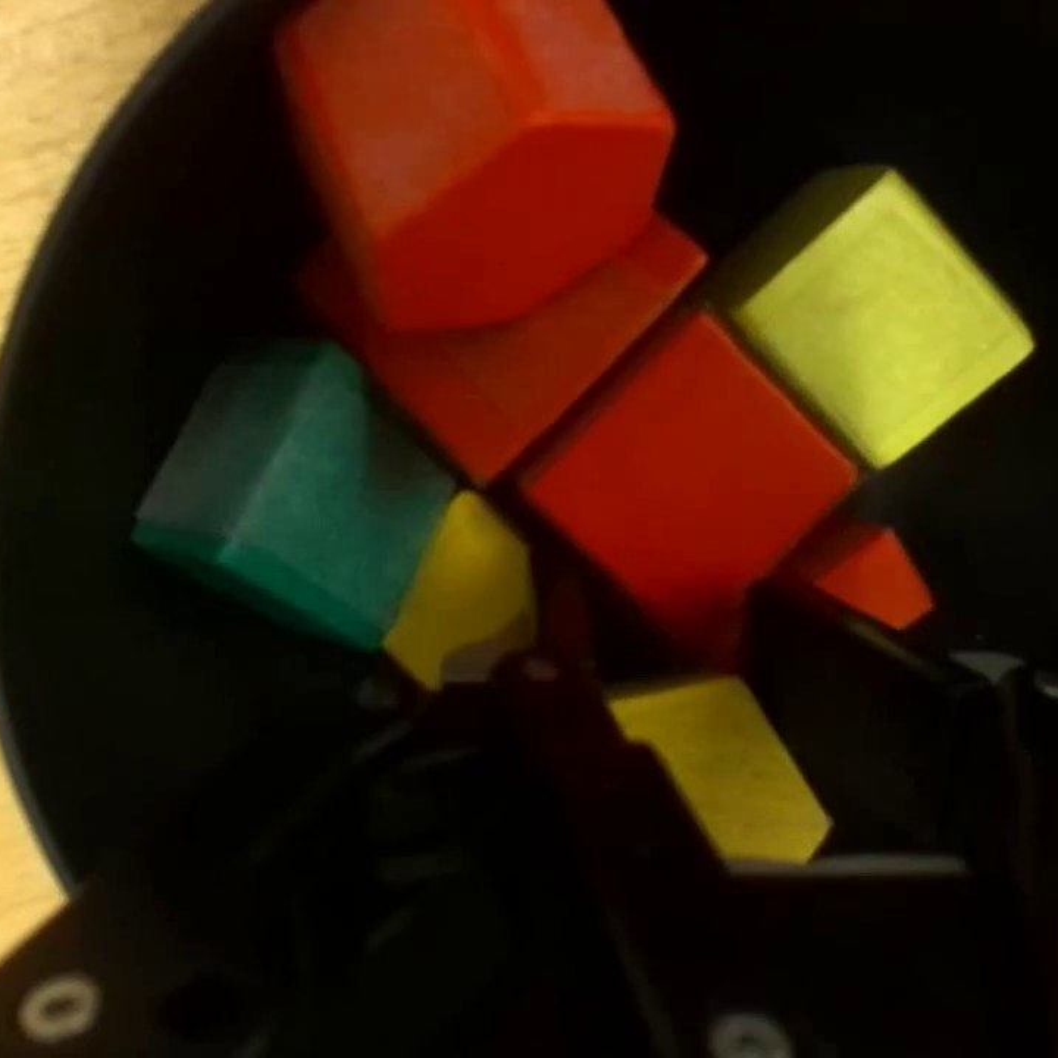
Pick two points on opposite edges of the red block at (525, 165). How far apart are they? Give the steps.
True size ≈ 4.4 cm
Opposite edges: (307, 165), (663, 165)
Size in the image = 663 - 307 = 356 px
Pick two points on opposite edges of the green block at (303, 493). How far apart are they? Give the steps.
True size ≈ 3.5 cm
Opposite edges: (245, 602), (365, 380)
Size in the image = sqrt((365 - 245)^2 + (602 - 380)^2) = 252 px
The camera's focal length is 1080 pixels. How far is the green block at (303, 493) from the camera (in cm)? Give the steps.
Distance = focal length * true size / size in the image = 1080 * 3.5 / 252 = 15.0 cm
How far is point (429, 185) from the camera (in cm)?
12.1
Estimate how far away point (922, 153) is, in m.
0.162
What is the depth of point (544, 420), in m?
0.151
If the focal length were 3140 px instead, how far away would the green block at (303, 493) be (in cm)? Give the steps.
Distance = focal length * true size / size in the image = 3140 * 3.5 / 252 = 43.6 cm
